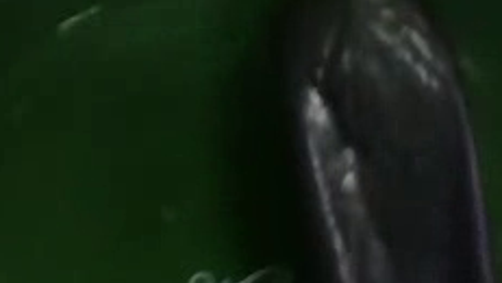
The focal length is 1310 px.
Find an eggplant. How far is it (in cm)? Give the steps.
Pixel: (390, 186)
Edge pixels: (314, 275), (488, 249)
Span in the image = sqrt((488 - 314)**2 + (275 - 249)**2) = 176 px
True span ~ 3.5 cm
Depth = focal length * true span / span in the image = 1310 * 3.5 / 176 = 26.1 cm
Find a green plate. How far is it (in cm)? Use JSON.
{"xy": [11, 164], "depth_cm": 28.6}
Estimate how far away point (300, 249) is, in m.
0.264
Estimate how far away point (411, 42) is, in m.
0.265
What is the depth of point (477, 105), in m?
0.286
